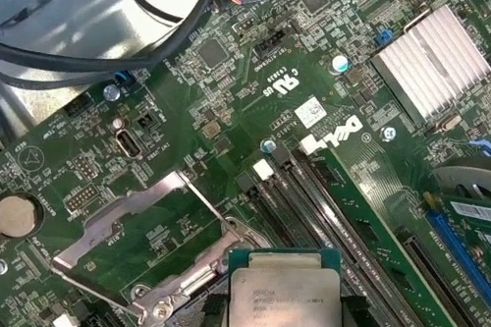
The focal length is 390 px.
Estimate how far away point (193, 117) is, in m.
0.193
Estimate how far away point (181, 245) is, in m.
0.194
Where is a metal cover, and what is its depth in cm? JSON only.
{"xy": [286, 310], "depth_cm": 14.1}
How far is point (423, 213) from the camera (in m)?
0.205
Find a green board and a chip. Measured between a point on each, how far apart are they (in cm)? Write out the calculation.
Green board: at (216, 100), depth ~ 19.4 cm
Chip: at (211, 51), depth ~ 19.3 cm
Gap across the image ~ 2.4 cm
Depth gap = 19.4 - 19.3 = 0.1 cm
Total distance = sqrt(gap across the image**2 + depth gap**2) = sqrt(2.4**2 + 0.1**2) = 2.4 cm
